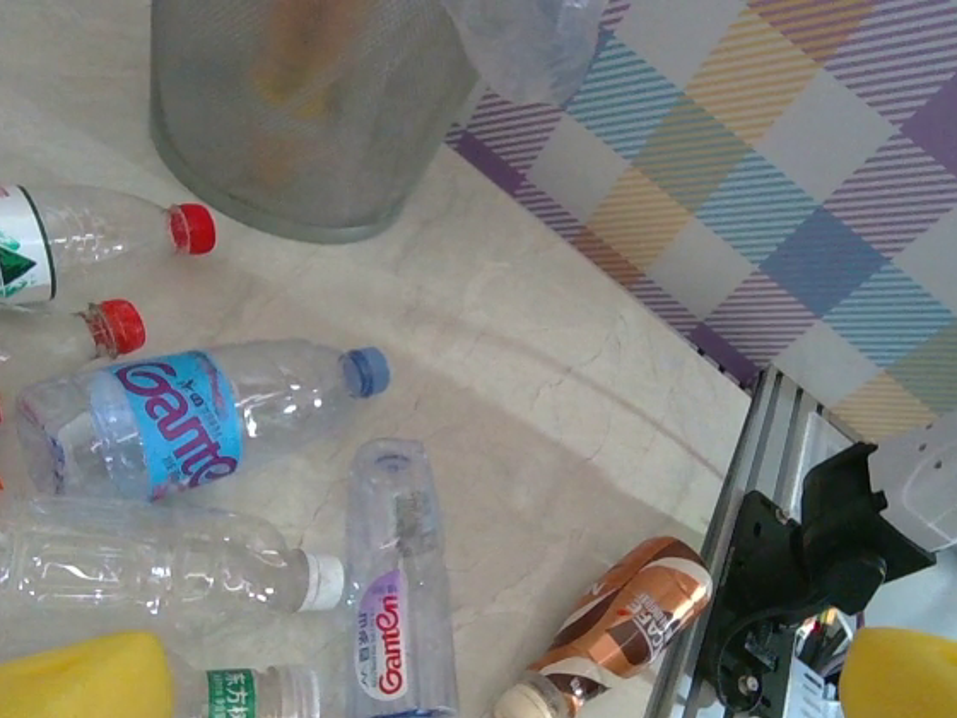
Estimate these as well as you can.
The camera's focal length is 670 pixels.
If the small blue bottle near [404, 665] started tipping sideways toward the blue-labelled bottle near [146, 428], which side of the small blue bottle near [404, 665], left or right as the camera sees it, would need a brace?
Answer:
Left.
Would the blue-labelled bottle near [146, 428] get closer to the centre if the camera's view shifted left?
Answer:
Yes.
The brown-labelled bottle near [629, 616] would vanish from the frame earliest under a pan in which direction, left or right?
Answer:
Left.
